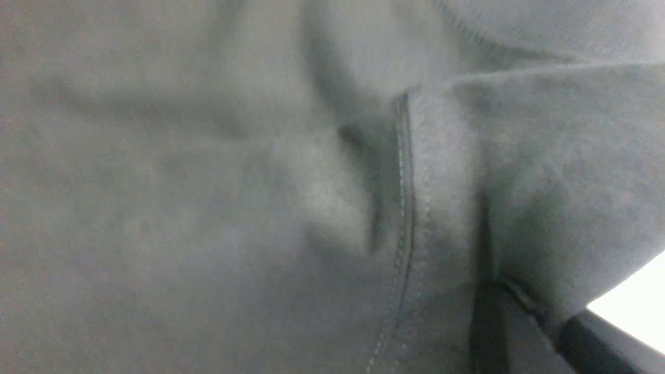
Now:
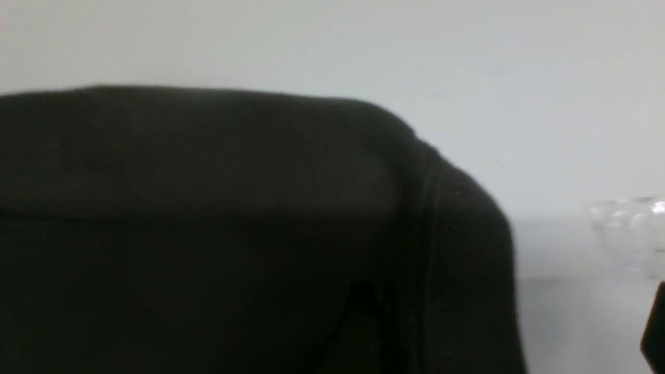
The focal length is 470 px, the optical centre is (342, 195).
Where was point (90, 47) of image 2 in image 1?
out of view
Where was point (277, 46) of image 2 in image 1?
out of view
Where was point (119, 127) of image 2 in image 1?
out of view
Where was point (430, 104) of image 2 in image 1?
out of view
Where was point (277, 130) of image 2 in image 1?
out of view
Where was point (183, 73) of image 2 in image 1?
out of view
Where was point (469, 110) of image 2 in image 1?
out of view
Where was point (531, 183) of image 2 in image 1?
out of view
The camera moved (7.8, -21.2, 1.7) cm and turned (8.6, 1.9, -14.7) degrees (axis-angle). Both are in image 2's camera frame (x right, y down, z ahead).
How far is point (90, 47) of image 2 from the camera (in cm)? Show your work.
In image 1: out of view, so can't triangulate
Depth: about 16.3 cm
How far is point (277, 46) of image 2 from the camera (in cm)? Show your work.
In image 1: out of view, so can't triangulate
Depth: about 16.1 cm
